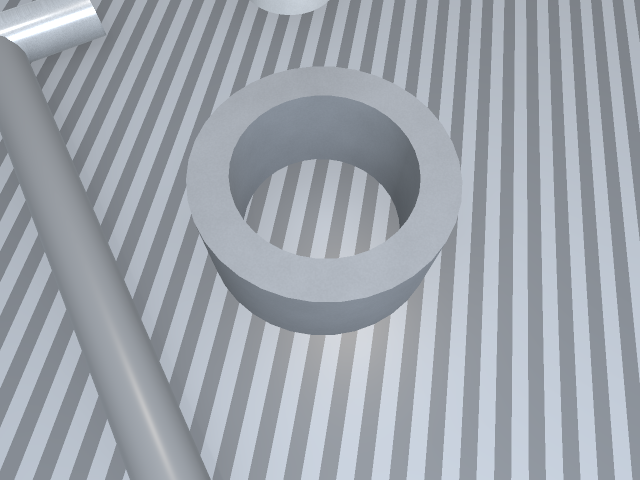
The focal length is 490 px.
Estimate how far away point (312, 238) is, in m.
0.233
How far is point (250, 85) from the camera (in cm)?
21.0
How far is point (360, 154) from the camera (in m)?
0.239
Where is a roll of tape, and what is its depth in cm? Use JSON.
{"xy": [335, 131], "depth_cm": 23.0}
